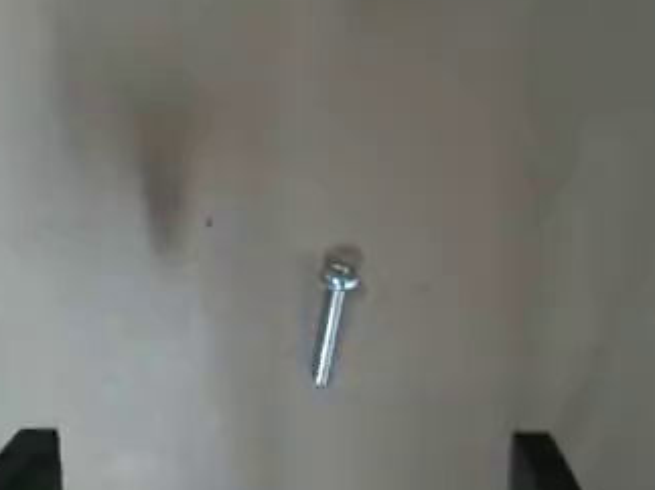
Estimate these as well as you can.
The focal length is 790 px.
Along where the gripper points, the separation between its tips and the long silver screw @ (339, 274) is 0.042 m.
